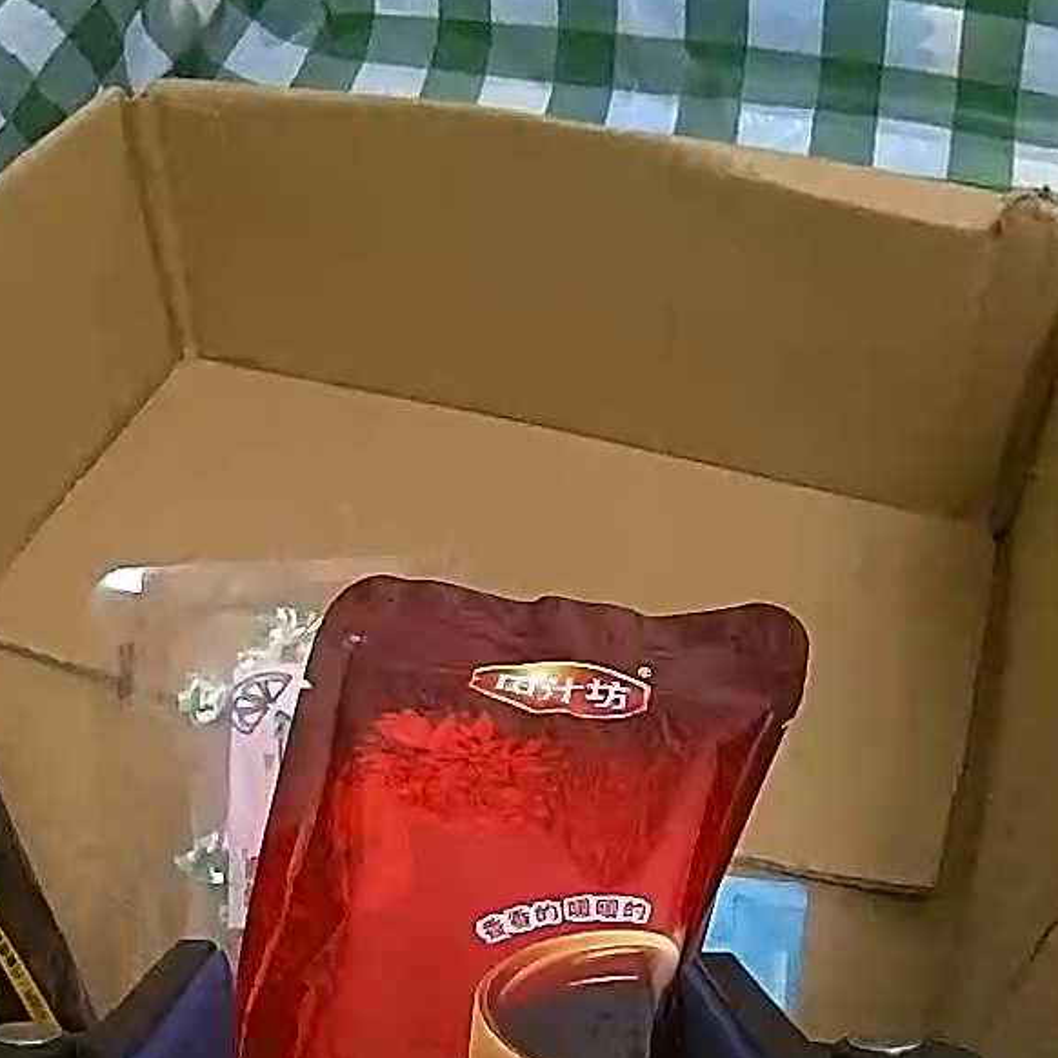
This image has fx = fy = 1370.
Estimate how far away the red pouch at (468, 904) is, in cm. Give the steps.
Actual span ≈ 5.2 cm
Opposite edges: (256, 872), (691, 939)
Span in the image = √((691 - 256)² + (939 - 872)²) = 440 px
Distance = focal length · actual span / span in the image = 1370 · 5.2 / 440 = 16.2 cm
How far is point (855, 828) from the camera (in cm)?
30.6
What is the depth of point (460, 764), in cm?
16.9
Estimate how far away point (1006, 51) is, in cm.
51.7
